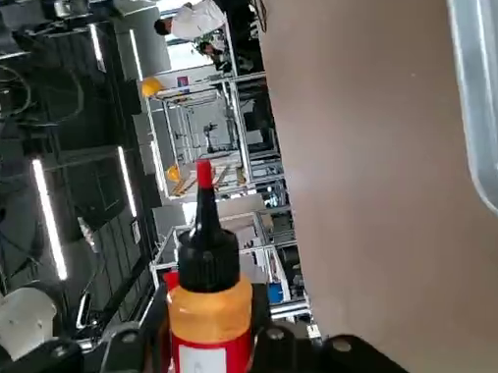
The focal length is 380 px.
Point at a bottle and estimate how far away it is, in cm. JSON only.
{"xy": [211, 300], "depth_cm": 12.1}
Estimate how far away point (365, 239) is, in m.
0.512
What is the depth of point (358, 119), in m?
0.455
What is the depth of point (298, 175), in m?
0.971
